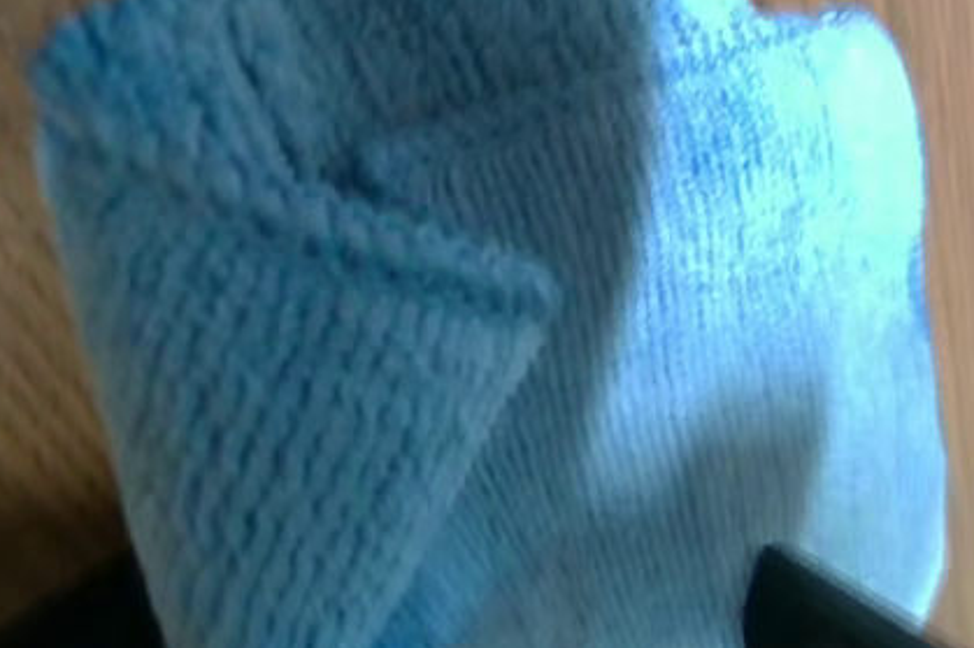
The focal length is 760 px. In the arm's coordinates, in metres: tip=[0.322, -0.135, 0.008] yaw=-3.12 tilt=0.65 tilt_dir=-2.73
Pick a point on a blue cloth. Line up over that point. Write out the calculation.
Blue cloth: at (487, 198)
Going straight down, the gripper lands at: (342, 519)
Gap right in the image ≈ 0.006 m
Gap up in the image ≈ 0.048 m
Image right, in the arm's axes = (cos(yaw), sin(yaw)) = (cos(-3.12), sin(-3.12)) = (-1.000, -0.022)
Image up, in the arm's axes = (-sin(yaw), cos(yaw)) = (0.022, -1.000)
Move = gap right × image right + gap up × image up = 0.006 × (-1.000, -0.022) + 0.048 × (0.022, -1.000) = (-0.005, -0.048) m
Target = tip + move = (0.322, -0.135) + (-0.005, -0.048) = (0.317, -0.183) m
Distance to move = √((-0.005)² + (-0.048)²) = 0.048 m
Already lined up (within 0.02 m)? 0.048 ≥ 0.02, so no
